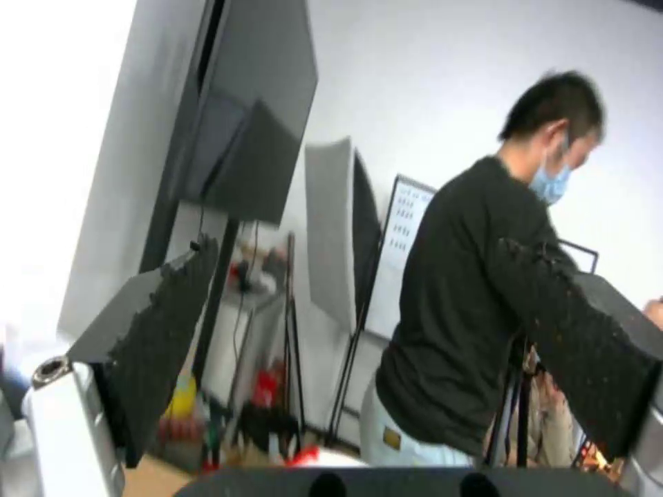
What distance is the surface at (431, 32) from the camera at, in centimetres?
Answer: 251.3 centimetres
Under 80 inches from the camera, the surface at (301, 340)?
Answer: No
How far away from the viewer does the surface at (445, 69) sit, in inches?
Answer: 98.6 inches
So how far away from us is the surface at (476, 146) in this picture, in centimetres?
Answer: 247.2 centimetres
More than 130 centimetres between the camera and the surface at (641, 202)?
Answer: Yes
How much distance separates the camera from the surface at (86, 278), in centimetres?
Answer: 76.3 centimetres
